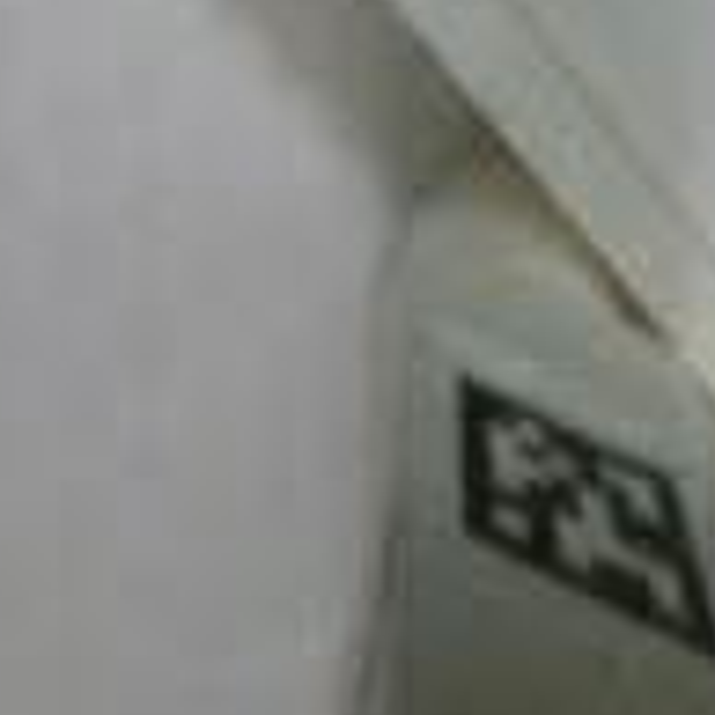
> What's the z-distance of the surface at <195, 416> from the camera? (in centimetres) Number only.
15.7
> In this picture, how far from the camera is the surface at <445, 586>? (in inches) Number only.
3.0
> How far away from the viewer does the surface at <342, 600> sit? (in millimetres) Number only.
160
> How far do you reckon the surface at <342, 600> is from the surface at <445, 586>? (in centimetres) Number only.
8.4
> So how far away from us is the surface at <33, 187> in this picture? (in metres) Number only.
0.153
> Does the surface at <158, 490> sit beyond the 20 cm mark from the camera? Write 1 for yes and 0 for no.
0
